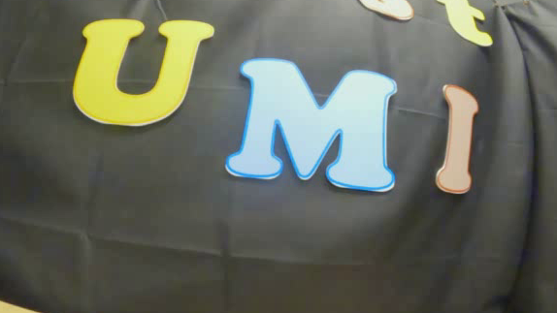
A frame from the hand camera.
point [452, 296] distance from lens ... 75.2 centimeters
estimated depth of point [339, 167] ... 73.7 centimeters
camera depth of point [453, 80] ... 84.8 centimeters
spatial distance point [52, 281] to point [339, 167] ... 80.2 centimeters
